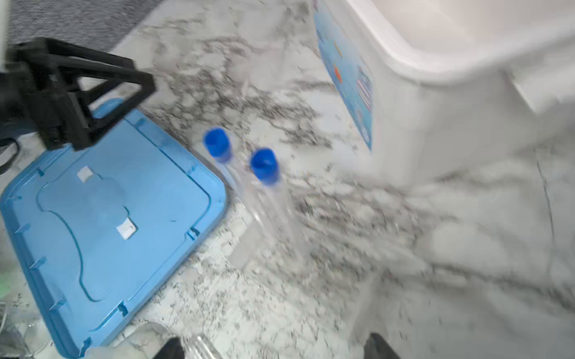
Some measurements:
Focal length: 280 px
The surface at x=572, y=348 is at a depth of 22 centimeters.
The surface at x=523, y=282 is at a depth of 25 centimeters.
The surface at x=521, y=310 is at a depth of 24 centimeters.
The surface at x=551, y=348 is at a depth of 22 centimeters.
